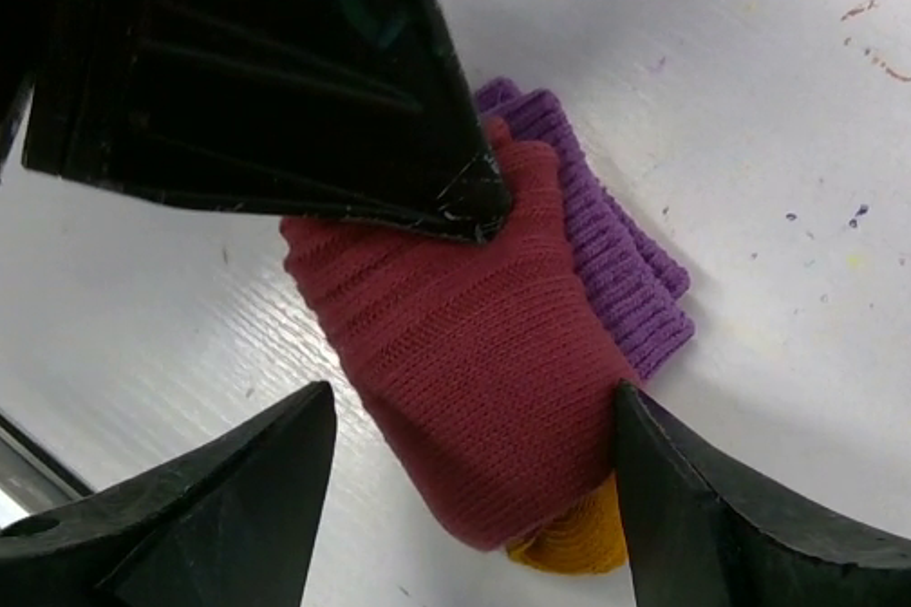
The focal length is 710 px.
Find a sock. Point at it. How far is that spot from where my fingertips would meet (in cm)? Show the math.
Where the fingertips would meet: at (470, 404), depth: about 14.9 cm
Sock: at (478, 356), depth: about 14.1 cm
Forward = object depth - fingertip depth = 14.1 - 14.9 = -0.8 cm
Right of the fingertips: about 0.2 cm
Down from the fingertips: about -1.0 cm
Straight-line distance = sqrt(forward^2 + right^2 + down^2) = sqrt((-0.8)^2 + 0.2^2 + (-1.0)^2) = 1.3 cm
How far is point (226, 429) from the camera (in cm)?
19.4
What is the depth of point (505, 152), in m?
0.155
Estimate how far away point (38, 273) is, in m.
0.204
